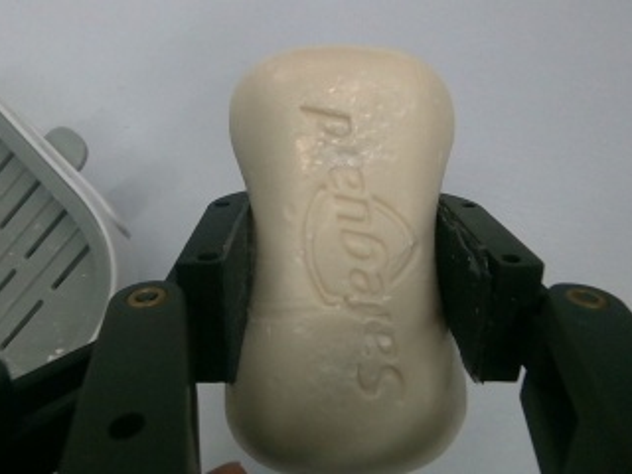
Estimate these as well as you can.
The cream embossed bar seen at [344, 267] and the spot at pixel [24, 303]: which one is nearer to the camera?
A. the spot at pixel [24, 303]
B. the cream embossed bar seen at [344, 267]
B
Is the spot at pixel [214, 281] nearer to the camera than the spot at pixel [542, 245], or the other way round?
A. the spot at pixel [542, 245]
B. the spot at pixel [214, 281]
B
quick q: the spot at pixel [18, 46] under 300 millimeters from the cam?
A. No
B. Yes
B
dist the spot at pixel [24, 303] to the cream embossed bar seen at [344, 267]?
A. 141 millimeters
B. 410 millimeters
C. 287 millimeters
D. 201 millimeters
A
